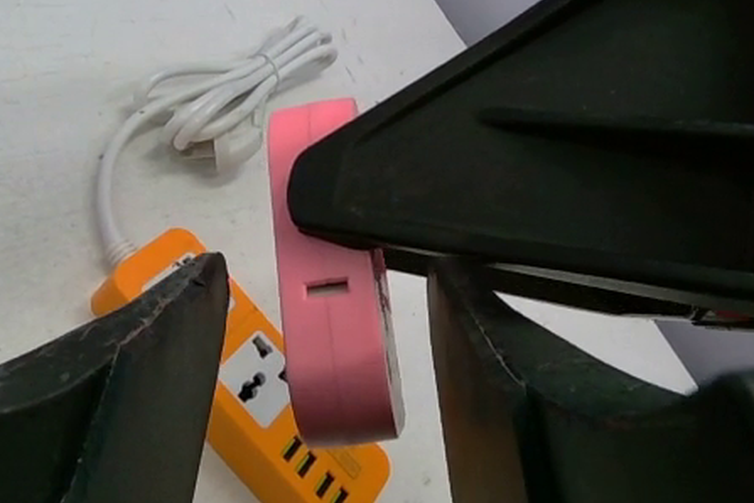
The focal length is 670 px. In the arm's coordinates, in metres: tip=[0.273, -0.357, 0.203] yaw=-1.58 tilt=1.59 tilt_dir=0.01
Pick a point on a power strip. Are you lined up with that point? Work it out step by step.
Power strip: at (321, 492)
Spot straight below the gripper: (324, 269)
Error right in the picture ~ 0.101 m
Error up in the picture ~ 0.007 m (measured in the arm's xy plane; from this camera angle, the point appears below the landing spot)
Picture right, in the arm's axes = (cos(yaw), sin(yaw)) = (cos(-1.58), sin(-1.58)) = (-0.009, -1.000)
Picture up, in the arm's axes = (-sin(yaw), cos(yaw)) = (1.000, -0.009)
Move = error right * picture right + error up * picture up = 0.101 * (-0.009, -1.000) + 0.007 * (1.000, -0.009) = (0.006, -0.101) m
New position = tip + move = (0.273, -0.357) + (0.006, -0.101) = (0.279, -0.458) m
Distance to move = sqrt(0.006**2 + (-0.101)**2) = 0.101 m
Lined up (within 0.02 m)? 0.101 >= 0.02, so no
